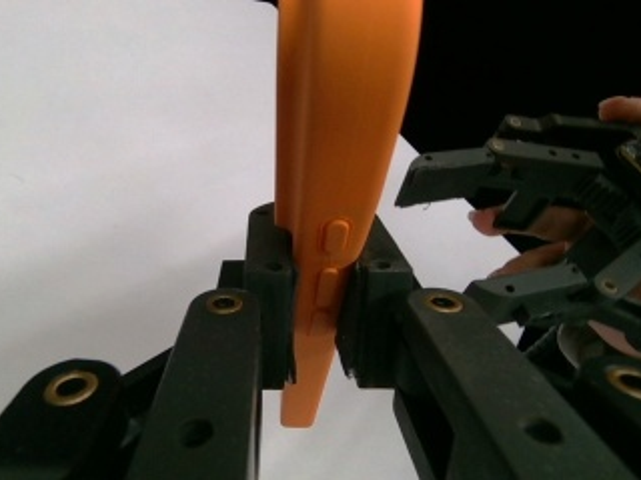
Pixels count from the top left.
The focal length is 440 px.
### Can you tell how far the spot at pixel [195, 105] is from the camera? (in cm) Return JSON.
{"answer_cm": 36.0}

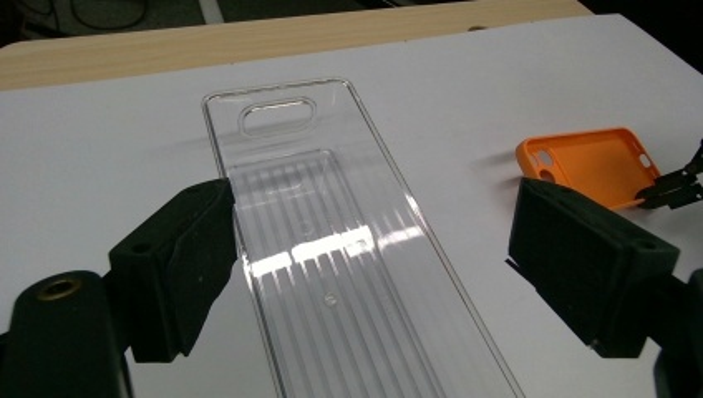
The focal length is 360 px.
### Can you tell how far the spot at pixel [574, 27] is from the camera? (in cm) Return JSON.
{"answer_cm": 50.0}

